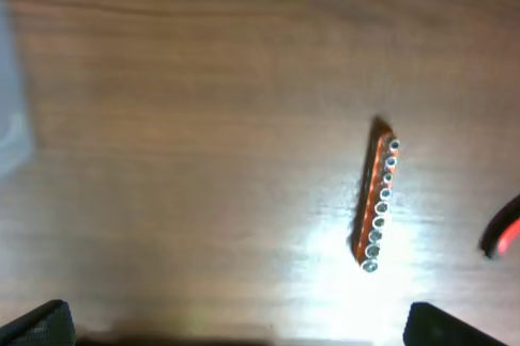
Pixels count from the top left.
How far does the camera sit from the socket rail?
~27.8 centimeters
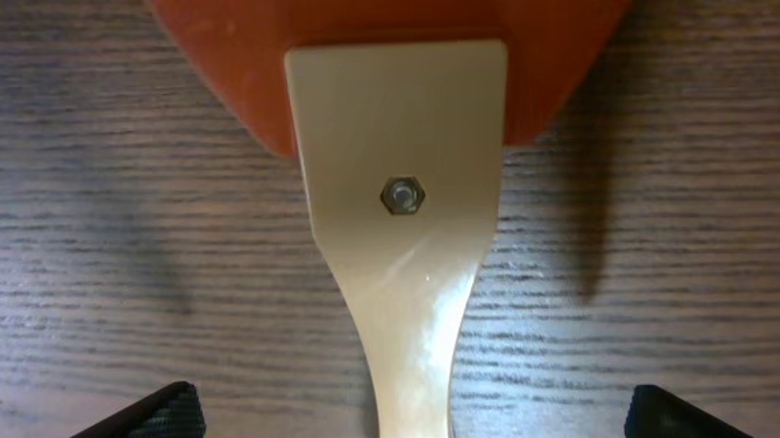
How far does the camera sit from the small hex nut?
~7.6 centimeters
